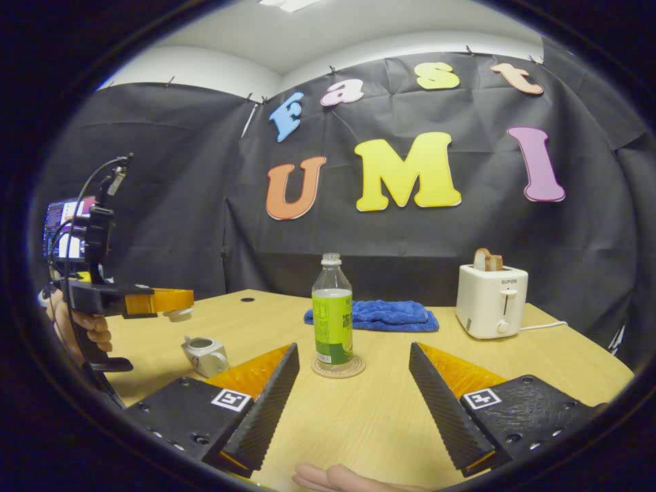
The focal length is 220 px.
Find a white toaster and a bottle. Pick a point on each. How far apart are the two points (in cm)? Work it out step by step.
White toaster: pixel (491, 292), depth ≈ 35.6 cm
Bottle: pixel (330, 291), depth ≈ 30.3 cm
Difference in the image plane ≈ 29.7 cm
Depth difference = 35.6 - 30.3 = 5.3 cm
Distance = √(difference in the image plane² + depth difference²) = √(29.7² + 5.3²) = 30.2 cm
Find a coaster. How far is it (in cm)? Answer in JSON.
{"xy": [357, 366], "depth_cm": 32.1}
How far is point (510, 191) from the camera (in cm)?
51.5
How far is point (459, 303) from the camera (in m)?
0.522
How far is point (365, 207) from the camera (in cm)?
75.1
